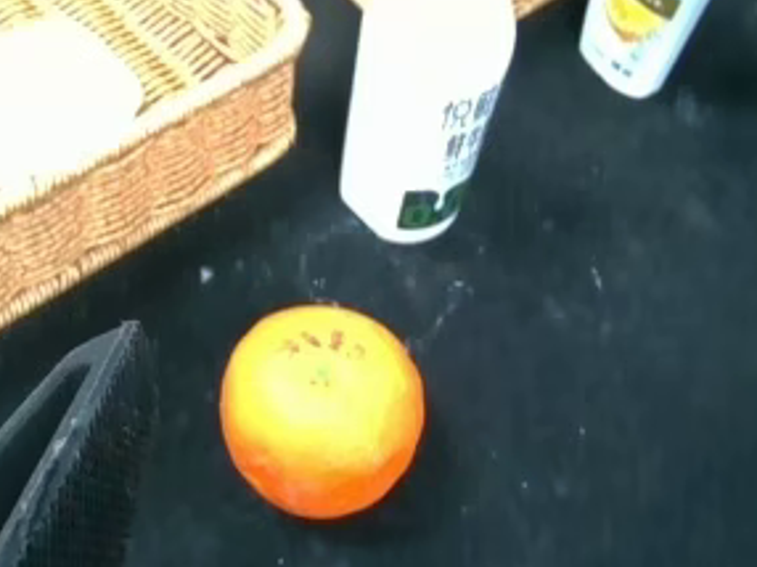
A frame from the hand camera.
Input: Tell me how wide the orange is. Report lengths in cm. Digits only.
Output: 6.8
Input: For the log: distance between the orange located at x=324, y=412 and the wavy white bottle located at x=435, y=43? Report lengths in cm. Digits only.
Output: 13.9
